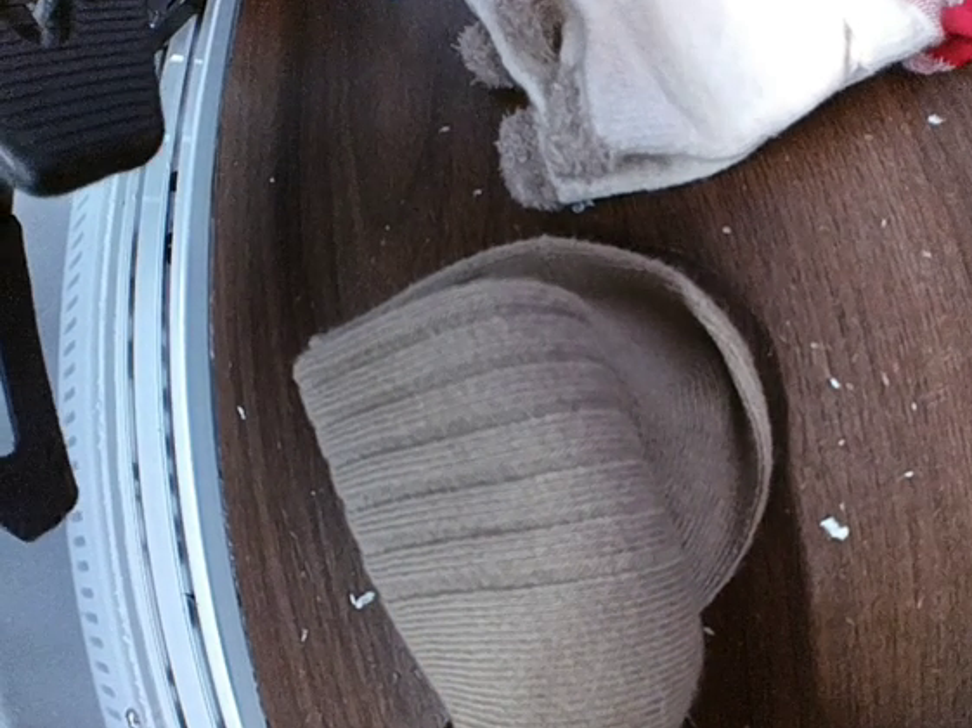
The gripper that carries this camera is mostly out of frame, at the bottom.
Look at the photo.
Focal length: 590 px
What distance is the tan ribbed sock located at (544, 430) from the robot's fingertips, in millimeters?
60
